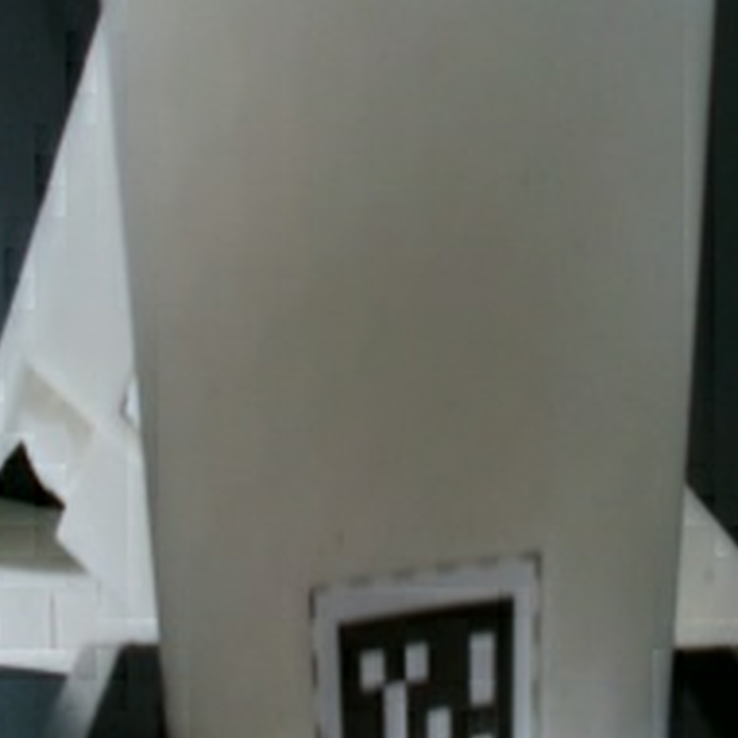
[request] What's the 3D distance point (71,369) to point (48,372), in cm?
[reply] 0.5 cm
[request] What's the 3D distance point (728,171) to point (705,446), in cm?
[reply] 6.3 cm
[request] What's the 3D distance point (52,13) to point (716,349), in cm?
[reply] 25.9 cm
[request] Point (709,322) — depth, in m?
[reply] 0.243 m
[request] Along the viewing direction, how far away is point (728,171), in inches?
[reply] 9.2 in
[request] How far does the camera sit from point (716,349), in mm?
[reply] 245 mm
